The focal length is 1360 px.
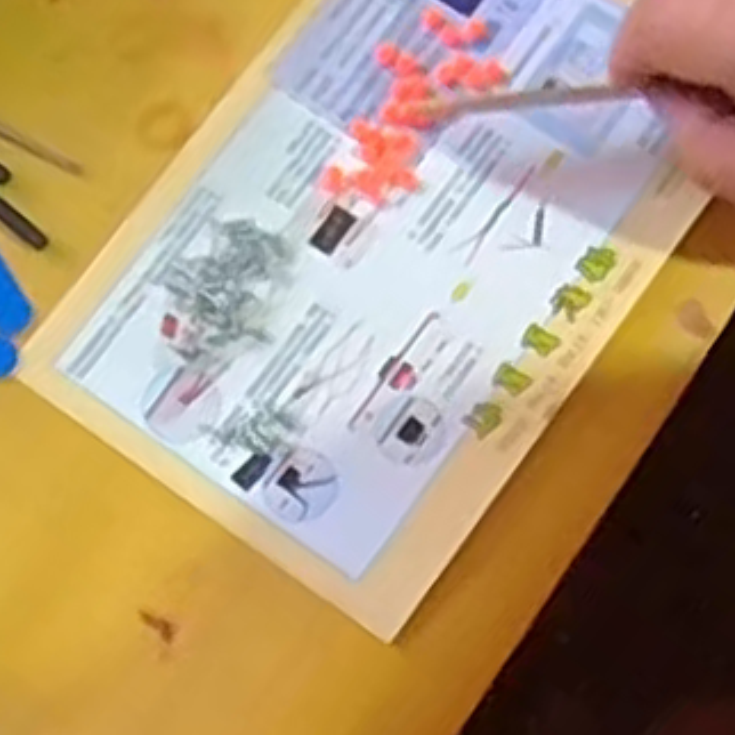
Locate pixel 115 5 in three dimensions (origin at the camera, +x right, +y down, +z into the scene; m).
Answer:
(-0.078, -0.112, 0.439)

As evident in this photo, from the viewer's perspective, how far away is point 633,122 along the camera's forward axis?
40.5 centimetres

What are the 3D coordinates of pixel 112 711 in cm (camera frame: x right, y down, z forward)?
(-7.1, 9.5, 37.0)

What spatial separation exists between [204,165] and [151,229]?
2.6 centimetres

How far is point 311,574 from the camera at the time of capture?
37.8 cm

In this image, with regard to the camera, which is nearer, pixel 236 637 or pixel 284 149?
pixel 236 637

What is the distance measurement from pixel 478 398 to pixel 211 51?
0.140 metres

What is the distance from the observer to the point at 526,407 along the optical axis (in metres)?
0.387

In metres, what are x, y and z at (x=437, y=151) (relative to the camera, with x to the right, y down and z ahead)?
(0.021, -0.064, 0.414)

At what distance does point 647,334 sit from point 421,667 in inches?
4.59

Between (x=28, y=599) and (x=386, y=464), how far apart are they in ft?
0.356

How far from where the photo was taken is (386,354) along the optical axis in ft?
1.299

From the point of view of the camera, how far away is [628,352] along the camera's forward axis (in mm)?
393

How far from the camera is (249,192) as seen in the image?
41.5 centimetres

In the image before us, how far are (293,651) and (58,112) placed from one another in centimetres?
18.1

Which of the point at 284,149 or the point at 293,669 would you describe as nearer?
the point at 293,669

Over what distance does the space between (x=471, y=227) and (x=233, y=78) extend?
8.9 centimetres

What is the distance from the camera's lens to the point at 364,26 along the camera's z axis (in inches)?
16.90

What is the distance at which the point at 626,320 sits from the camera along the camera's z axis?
15.51 inches

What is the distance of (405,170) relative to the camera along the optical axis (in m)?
0.413
